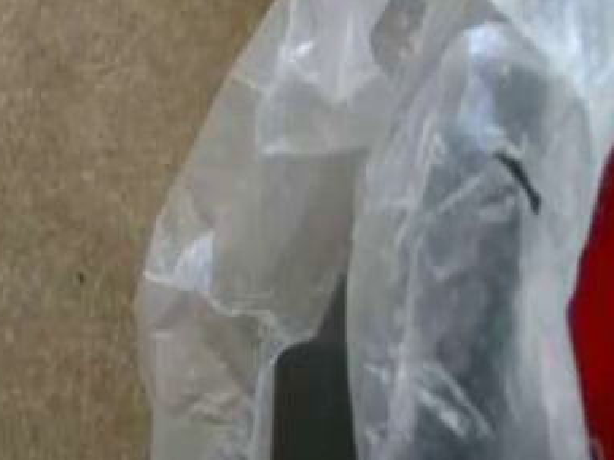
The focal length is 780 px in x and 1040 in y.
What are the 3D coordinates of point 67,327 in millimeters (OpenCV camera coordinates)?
(-131, 40, 428)

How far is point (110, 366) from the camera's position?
1.406 feet

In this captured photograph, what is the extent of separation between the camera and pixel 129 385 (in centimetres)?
42.9

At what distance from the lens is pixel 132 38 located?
1.733 ft

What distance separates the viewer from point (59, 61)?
0.497 meters

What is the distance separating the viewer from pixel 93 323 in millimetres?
435

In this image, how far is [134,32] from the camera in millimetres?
532

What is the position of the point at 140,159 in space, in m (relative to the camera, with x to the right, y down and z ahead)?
(-0.103, -0.032, 0.493)

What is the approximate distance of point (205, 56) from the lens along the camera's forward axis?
550 millimetres

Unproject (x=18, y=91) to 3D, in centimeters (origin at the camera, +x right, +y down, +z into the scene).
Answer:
(-17.2, -6.1, 47.5)

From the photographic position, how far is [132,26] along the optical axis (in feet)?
1.750

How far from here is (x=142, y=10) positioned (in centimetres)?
54.2
